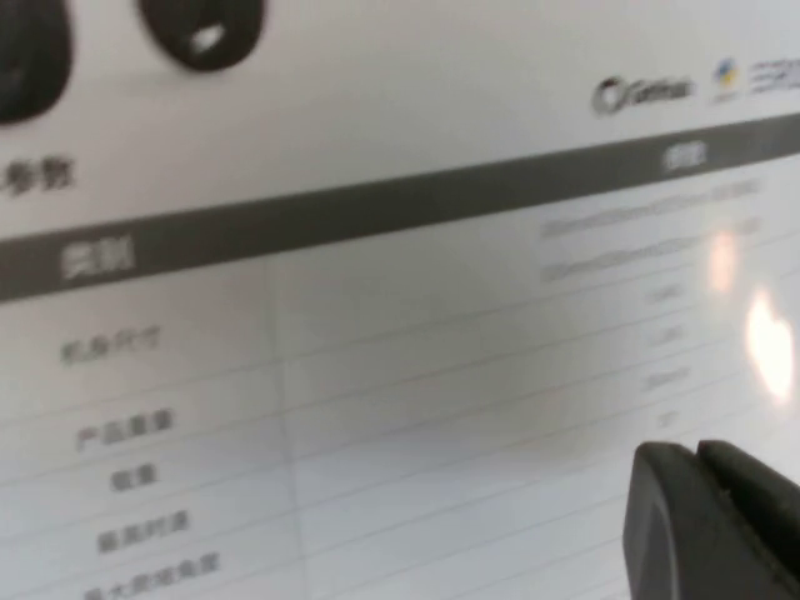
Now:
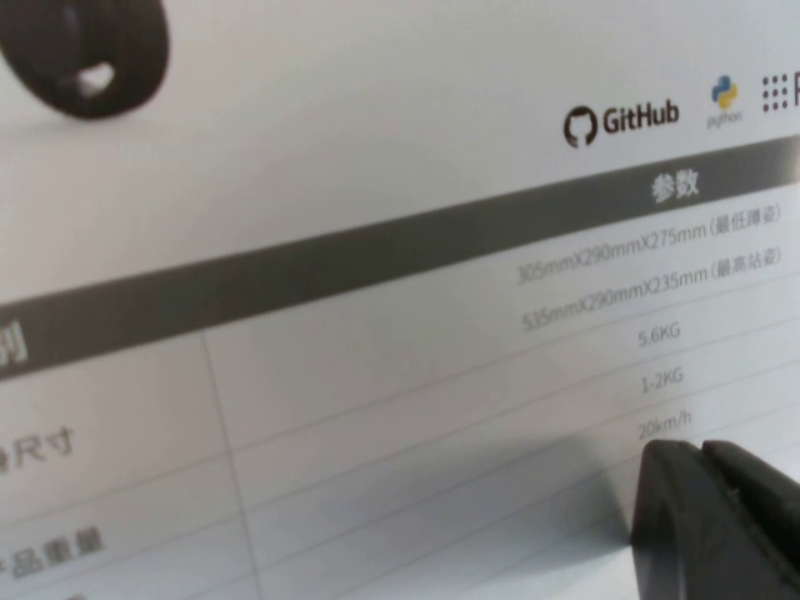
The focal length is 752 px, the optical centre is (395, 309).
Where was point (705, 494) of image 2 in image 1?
on the gripper
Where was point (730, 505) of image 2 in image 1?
on the gripper
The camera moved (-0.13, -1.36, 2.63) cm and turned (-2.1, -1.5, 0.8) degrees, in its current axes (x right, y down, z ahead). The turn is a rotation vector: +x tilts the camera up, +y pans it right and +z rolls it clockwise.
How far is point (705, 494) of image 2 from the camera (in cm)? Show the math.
In image 1: it moves with the camera, so can't triangulate
Depth by eye ≈ 9.2 cm
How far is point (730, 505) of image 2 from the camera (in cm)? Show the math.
In image 1: it moves with the camera, so can't triangulate
Depth by eye ≈ 8.9 cm
